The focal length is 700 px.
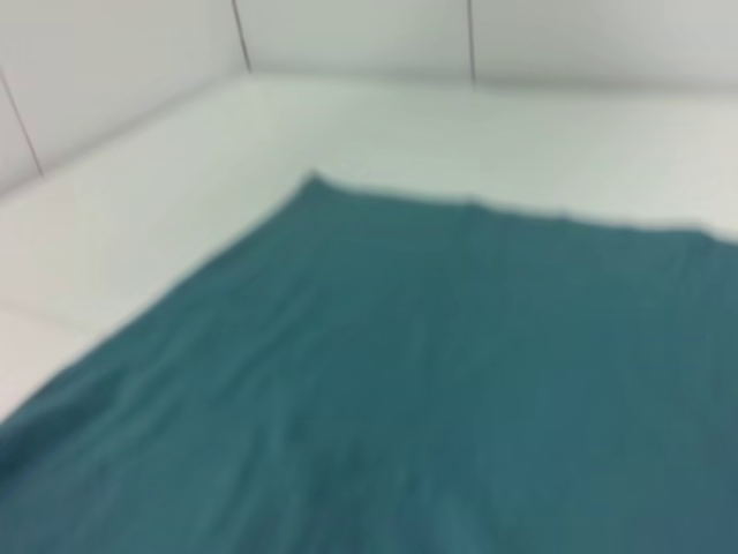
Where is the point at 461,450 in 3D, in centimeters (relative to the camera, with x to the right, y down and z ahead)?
(4.6, 9.2, 37.8)

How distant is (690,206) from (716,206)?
1.9cm

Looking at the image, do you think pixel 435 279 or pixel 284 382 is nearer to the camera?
pixel 284 382

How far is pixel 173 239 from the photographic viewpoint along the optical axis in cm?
62.6

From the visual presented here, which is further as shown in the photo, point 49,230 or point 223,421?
point 49,230

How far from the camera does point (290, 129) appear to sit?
809 millimetres

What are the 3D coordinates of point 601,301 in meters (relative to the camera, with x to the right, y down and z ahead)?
(0.151, 0.015, 0.469)

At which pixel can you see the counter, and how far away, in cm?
(140, 221), 66.4 cm

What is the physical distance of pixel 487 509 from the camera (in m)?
0.346

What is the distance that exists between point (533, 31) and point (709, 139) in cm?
27.6

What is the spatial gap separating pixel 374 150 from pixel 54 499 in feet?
1.511

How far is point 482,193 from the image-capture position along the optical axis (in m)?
0.619

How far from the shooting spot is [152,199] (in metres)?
0.703

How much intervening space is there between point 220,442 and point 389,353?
118mm

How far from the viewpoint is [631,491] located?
344 millimetres

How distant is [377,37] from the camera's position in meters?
0.939

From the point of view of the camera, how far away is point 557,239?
54.2 cm

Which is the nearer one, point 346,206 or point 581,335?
point 581,335
